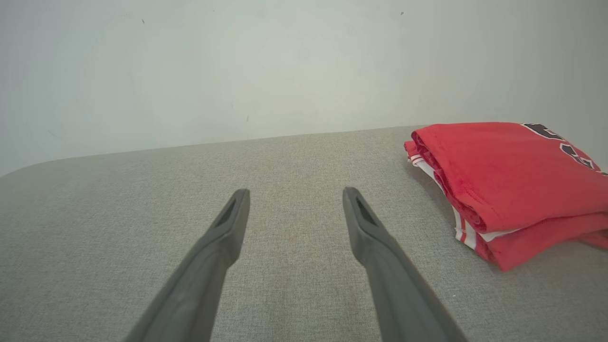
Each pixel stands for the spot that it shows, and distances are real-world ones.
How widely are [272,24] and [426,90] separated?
39.0cm

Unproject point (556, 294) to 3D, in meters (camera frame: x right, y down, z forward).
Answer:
(0.195, 0.081, 0.167)

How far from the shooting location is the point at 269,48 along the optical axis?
521 mm

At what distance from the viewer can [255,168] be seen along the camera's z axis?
13.41 inches

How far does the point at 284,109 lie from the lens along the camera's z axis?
596 mm

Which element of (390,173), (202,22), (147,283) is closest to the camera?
(147,283)

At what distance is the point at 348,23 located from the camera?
49.3cm

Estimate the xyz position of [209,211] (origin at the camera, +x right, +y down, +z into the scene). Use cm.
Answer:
(-10.9, 2.5, 26.7)

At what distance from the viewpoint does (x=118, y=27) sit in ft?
1.625

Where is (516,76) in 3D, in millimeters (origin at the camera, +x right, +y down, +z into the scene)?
(512, -272, 537)

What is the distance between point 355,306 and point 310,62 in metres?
0.525

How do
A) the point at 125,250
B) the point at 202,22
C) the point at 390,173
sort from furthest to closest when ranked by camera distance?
the point at 202,22, the point at 390,173, the point at 125,250

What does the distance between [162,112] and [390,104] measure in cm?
58.6

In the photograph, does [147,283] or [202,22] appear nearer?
[147,283]

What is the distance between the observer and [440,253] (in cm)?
20.3

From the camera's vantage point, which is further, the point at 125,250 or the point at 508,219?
the point at 125,250

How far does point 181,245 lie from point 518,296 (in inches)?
11.58

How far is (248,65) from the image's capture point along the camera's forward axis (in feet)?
1.772

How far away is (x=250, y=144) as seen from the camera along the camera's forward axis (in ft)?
1.452

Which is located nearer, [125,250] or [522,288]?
[522,288]

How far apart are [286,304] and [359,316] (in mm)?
56

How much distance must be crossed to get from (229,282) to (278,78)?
0.497 metres

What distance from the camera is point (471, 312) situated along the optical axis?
0.538 ft
